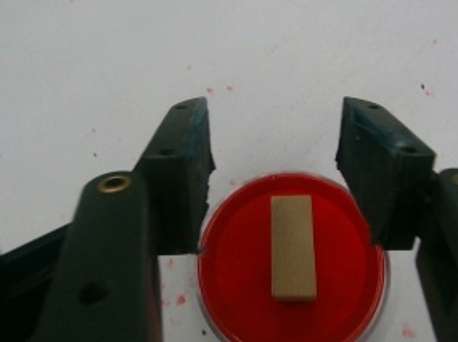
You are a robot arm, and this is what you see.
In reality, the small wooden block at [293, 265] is 1.6 cm wide.
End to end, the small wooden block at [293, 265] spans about 3.8 cm.
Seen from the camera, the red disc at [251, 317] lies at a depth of 13.5 cm.
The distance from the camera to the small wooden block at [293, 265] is 12.7 cm.
